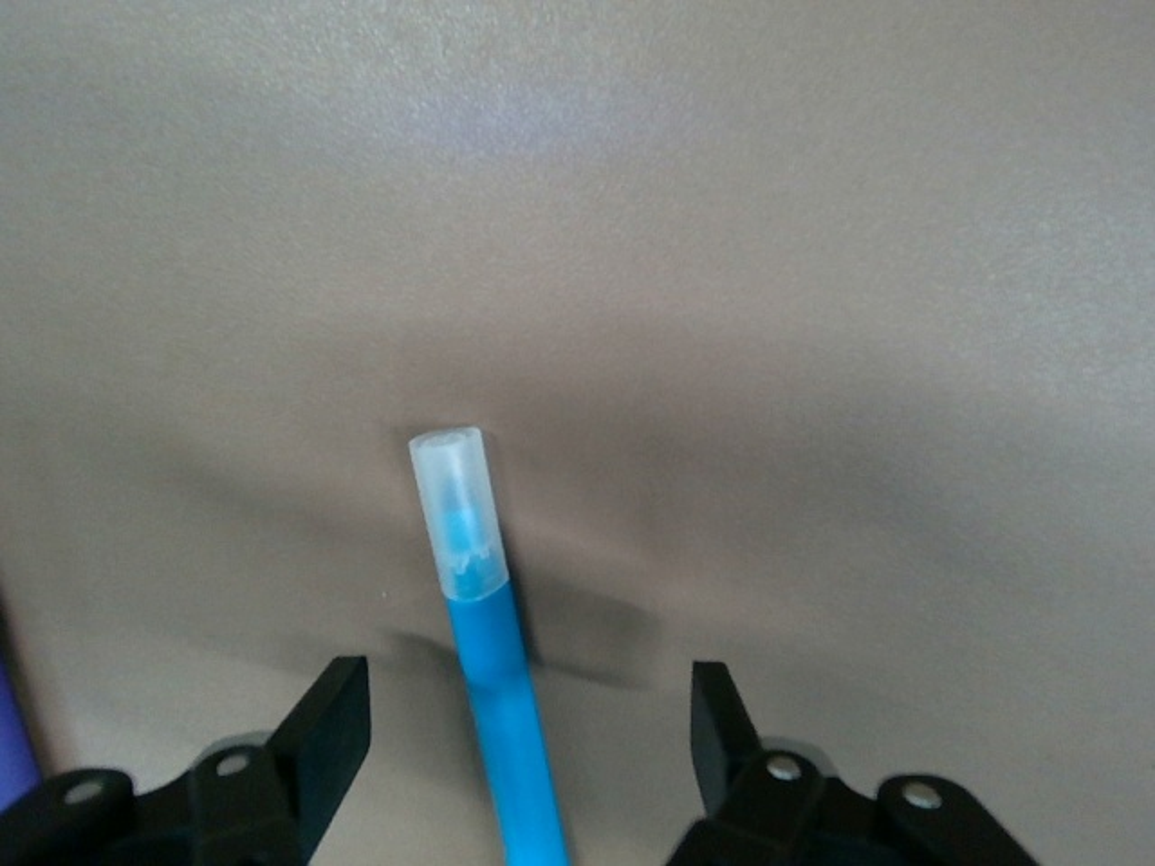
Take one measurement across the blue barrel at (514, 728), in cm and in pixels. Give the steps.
Actual span ~ 1.4 cm
Edge pixels: (479, 736), (539, 723)
Span in the image = sqrt((539 - 479)**2 + (736 - 723)**2) = 61 px
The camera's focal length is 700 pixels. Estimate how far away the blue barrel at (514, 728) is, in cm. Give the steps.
Depth = focal length * actual span / span in the image = 700 * 1.4 / 61 = 16.1 cm
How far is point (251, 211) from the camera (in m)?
0.141
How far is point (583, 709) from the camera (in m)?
0.172
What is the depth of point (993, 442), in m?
0.151
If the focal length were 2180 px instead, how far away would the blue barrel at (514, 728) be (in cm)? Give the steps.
Depth = focal length * actual span / span in the image = 2180 * 1.4 / 61 = 50.0 cm
